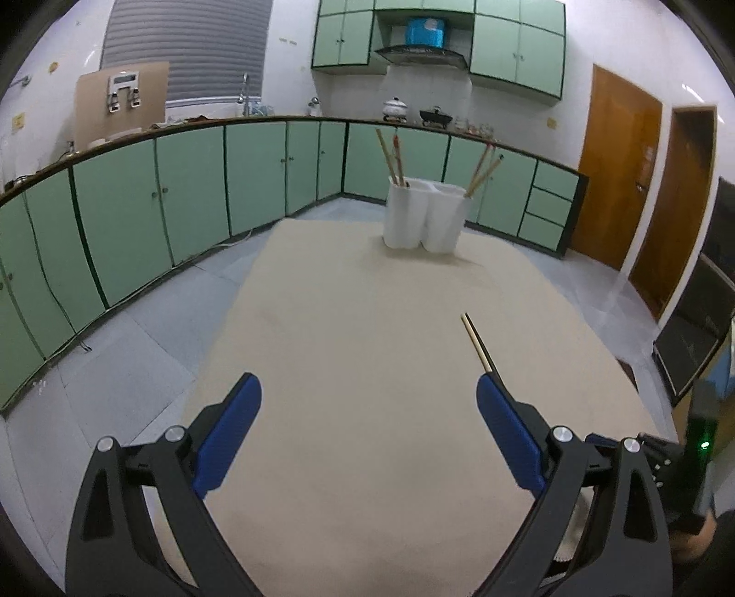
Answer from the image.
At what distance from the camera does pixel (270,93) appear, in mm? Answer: about 1833 mm
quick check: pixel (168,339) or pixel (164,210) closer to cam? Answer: pixel (168,339)
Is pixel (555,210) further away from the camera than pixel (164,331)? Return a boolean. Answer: true
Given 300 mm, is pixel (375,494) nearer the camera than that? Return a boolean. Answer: true
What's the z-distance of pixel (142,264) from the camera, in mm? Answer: about 1021 mm
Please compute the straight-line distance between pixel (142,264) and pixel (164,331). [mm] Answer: about 403 mm
